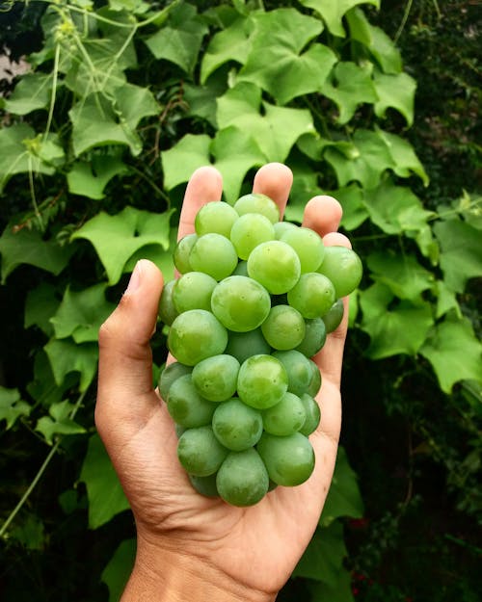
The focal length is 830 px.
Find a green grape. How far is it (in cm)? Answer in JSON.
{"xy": [240, 303], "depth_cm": 35.3}
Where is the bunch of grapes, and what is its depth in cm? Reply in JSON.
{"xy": [249, 347], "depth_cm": 37.0}
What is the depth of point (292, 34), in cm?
53.6
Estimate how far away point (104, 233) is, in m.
0.508
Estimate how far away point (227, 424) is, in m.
0.351
